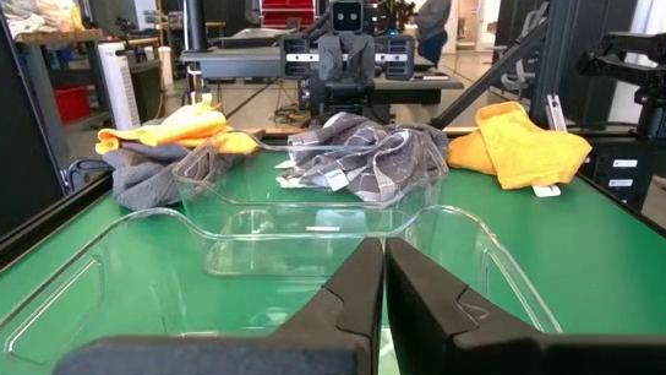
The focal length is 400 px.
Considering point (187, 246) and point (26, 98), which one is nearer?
point (187, 246)

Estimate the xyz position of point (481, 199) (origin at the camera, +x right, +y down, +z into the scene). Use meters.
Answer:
(0.207, 0.016, 0.542)

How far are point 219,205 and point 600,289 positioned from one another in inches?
17.46

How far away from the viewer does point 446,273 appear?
0.081 m

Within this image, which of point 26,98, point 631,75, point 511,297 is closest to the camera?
point 511,297

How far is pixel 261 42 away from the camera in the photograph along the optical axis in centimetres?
130.3

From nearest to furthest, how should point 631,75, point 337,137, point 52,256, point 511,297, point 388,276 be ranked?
point 388,276 < point 511,297 < point 52,256 < point 337,137 < point 631,75

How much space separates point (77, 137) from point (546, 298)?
3.461 metres

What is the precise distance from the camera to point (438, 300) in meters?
0.069

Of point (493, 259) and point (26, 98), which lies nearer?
point (493, 259)

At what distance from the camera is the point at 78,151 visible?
305.7 cm

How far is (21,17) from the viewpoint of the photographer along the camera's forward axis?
7.943 ft

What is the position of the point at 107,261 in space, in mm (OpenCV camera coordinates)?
(-236, 78, 423)

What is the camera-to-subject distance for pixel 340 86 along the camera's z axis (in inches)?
27.47

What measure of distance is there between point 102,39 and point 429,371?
3440 millimetres

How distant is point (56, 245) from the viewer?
0.453m

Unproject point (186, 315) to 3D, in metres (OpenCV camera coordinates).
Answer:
(-0.124, 0.109, 0.342)

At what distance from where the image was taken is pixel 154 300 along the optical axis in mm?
361

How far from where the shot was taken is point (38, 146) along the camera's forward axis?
5.223 ft

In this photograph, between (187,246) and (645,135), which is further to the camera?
(645,135)

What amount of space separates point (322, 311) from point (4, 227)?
75.72 inches

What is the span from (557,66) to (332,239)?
53.8cm

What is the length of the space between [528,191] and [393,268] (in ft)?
1.783
